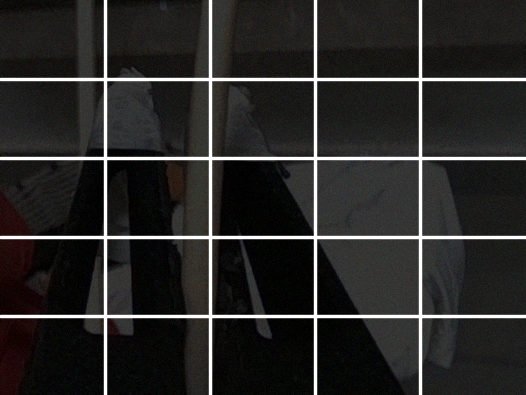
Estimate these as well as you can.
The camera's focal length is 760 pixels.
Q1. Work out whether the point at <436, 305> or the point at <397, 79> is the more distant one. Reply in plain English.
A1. Comparing the point at <397, 79> and the point at <436, 305>, the more distant object is the point at <397, 79>.

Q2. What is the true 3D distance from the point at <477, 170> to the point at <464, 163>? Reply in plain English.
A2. The point at <477, 170> and the point at <464, 163> are 21 millimeters apart.

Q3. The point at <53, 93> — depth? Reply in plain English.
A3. In this image, the depth of the point at <53, 93> is roughly 1052 millimeters.

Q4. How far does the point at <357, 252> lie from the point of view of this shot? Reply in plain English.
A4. The range from the camera to the point at <357, 252> is 516 millimeters.

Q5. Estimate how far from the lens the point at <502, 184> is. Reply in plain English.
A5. In this image, the depth of the point at <502, 184> is roughly 1094 millimeters.

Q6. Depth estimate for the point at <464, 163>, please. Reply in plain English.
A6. Relative to the camera, the point at <464, 163> sits at a depth of 1076 millimeters.

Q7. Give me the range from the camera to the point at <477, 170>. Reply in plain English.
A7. In this image, the depth of the point at <477, 170> is roughly 1084 millimeters.

